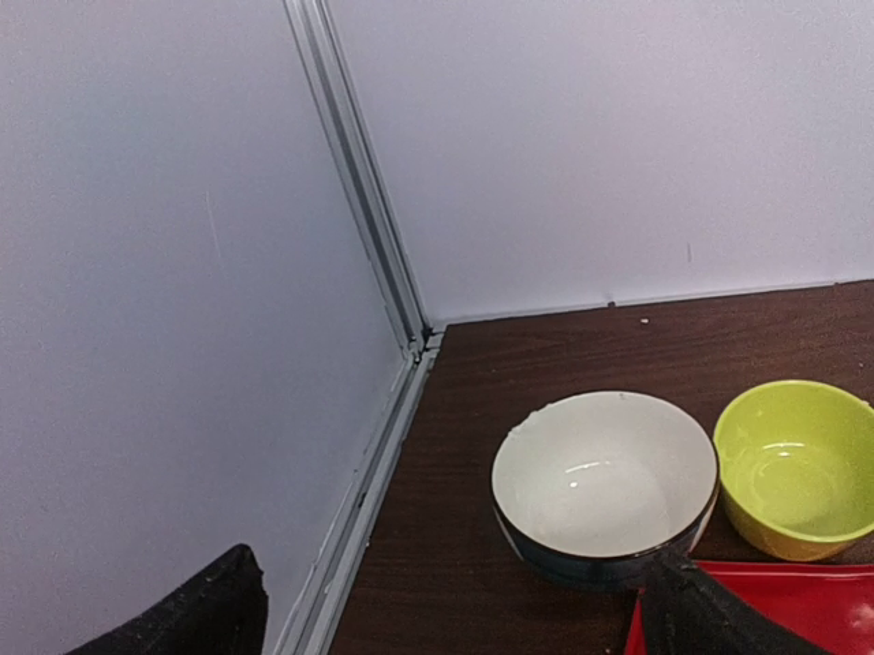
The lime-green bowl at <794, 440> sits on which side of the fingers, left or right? right
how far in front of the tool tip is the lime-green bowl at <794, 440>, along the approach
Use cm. 12.2
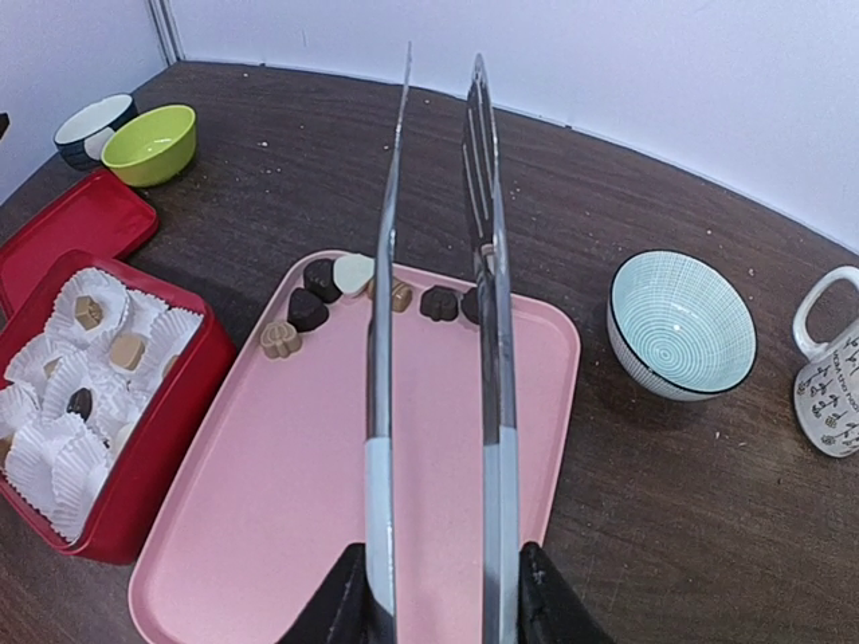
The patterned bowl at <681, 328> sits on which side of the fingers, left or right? right
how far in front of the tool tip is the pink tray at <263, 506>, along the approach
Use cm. 11.7
